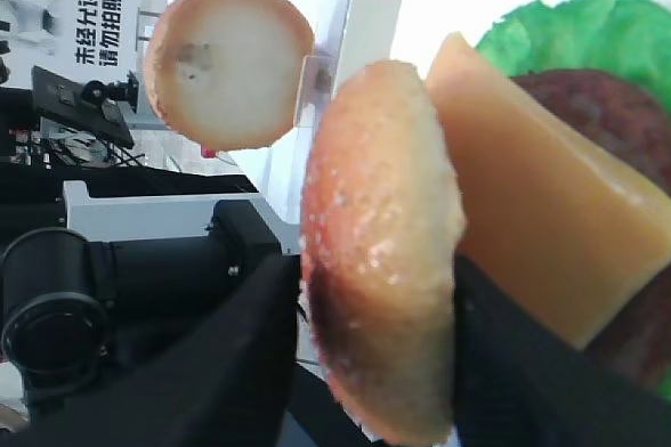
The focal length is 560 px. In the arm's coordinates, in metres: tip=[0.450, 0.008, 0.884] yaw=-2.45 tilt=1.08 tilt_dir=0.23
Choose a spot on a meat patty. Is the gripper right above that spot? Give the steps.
Meat patty: at (647, 338)
Where the gripper would land: (366, 291)
Gap right in the image ≈ 0.030 m
Gap up in the image ≈ -0.011 m
Image right, in the arm's axes = (cos(yaw), sin(yaw)) = (cos(-2.45), sin(-2.45)) = (-0.770, -0.638)
Image up, in the arm's axes = (-sin(yaw), cos(yaw)) = (0.638, -0.770)
Move = gap right · image right + gap up · image up = 0.030 · (-0.770, -0.638) + (-0.011) · (0.638, -0.770) = (-0.030, -0.011) m
Goal = tip + move = (0.450, 0.008) + (-0.030, -0.011) = (0.420, -0.003) m
Distance to move = √((-0.030)² + (-0.011)²) = 0.032 m
Lined up (within 0.02 m)? 0.032 ≥ 0.02, so no
